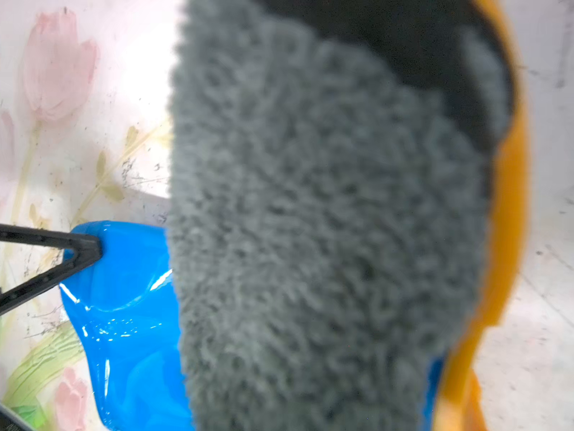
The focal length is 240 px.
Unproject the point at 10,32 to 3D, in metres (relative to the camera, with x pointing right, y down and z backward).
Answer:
(-0.308, -0.191, -0.278)

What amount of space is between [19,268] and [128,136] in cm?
21.1

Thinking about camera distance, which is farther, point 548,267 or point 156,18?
point 156,18

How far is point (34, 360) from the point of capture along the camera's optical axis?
286mm

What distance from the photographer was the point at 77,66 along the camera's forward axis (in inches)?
9.67

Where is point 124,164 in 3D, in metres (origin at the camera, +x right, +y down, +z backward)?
(-0.151, -0.044, -0.231)

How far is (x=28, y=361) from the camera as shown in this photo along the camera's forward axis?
0.29 m

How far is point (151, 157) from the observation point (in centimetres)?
22.0

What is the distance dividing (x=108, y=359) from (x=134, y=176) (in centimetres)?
14.0

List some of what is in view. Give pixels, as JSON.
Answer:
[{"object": "dark grey cloth", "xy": [328, 223]}]

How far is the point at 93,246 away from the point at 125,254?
0.02m

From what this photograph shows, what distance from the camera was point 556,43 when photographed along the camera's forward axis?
5.00 inches

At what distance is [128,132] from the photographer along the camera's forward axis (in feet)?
0.75

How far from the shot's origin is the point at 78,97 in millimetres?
247

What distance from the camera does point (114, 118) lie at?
0.762ft

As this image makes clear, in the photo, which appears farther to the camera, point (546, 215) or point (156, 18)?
point (156, 18)

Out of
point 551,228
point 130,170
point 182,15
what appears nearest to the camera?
point 551,228

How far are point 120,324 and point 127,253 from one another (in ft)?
0.16
